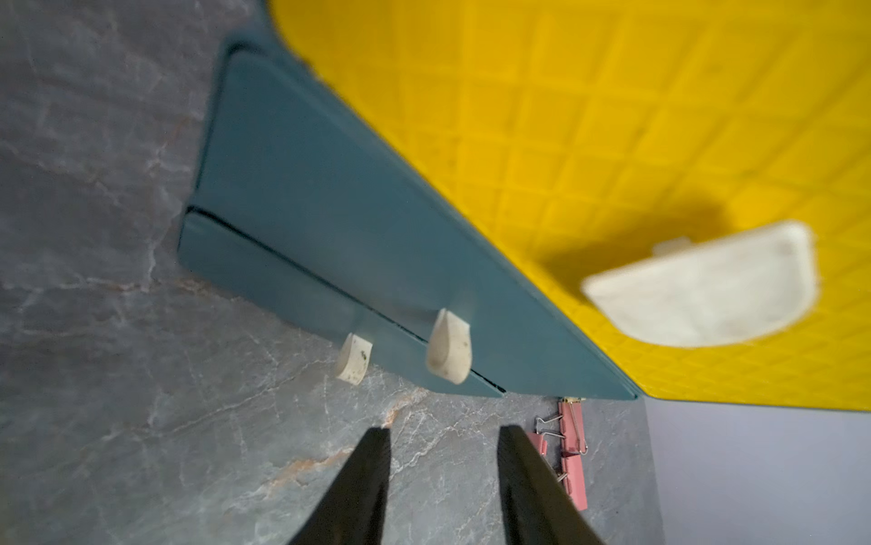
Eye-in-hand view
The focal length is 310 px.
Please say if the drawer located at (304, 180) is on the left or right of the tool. left
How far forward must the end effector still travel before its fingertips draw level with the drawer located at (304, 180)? about 1.3 centimetres
